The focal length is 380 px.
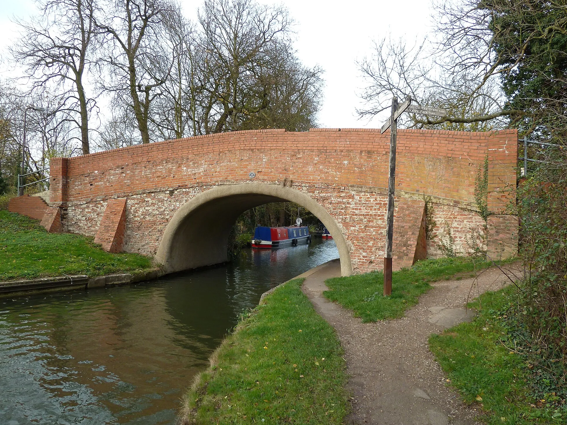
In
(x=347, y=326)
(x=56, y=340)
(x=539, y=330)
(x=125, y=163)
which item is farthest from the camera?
(x=125, y=163)

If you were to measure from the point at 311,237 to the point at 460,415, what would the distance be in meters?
33.2

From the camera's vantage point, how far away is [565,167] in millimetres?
3602

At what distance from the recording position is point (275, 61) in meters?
17.7

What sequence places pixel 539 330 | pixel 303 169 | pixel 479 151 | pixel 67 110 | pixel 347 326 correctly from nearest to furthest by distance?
pixel 539 330 < pixel 347 326 < pixel 479 151 < pixel 303 169 < pixel 67 110

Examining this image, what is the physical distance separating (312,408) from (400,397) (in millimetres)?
857

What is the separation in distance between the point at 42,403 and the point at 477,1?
40.2ft

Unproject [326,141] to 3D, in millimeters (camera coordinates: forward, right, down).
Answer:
(10336, 1156, -1929)

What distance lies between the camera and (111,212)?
13.2 metres

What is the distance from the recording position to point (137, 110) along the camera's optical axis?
17.2 meters

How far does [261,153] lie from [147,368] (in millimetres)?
6994

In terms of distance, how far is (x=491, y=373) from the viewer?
3.68 m

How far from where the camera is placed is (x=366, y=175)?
385 inches

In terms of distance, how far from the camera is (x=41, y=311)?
8.31 m

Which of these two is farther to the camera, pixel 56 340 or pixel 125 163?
pixel 125 163

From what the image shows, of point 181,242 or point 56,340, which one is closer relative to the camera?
point 56,340

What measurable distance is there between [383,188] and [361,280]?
8.73 feet

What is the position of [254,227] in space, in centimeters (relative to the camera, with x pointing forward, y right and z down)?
(2932, -222, 112)

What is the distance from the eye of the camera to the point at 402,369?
13.4ft

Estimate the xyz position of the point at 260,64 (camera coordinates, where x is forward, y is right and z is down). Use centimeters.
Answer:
(1732, -105, -671)

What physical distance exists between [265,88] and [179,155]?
281 inches

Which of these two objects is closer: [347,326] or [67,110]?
[347,326]

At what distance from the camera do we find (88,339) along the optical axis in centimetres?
671
